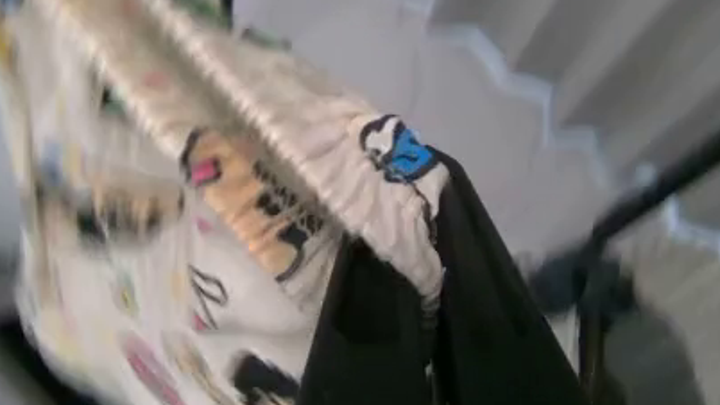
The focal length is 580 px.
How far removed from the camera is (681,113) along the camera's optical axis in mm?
1205

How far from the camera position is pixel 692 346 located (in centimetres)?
87.6

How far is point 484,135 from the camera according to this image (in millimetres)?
1397

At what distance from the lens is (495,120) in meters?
1.426

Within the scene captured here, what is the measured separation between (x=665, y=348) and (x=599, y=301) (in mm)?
383

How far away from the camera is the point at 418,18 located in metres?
1.521

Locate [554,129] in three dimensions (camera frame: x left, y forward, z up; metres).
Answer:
(-0.487, 1.443, 0.183)

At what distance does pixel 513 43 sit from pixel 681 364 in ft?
2.784

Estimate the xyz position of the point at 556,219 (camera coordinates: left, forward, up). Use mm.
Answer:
(-452, 1334, -38)

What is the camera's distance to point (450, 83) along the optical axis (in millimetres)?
1445

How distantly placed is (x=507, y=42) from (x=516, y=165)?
0.326 metres

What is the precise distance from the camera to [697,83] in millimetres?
1156

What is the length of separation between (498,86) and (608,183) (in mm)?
363

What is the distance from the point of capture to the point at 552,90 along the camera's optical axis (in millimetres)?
1456

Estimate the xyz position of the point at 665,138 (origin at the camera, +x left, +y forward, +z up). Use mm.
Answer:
(-679, 1272, 142)

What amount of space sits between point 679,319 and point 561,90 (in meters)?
0.699

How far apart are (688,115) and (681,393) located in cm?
60.3

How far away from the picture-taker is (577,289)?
638 mm
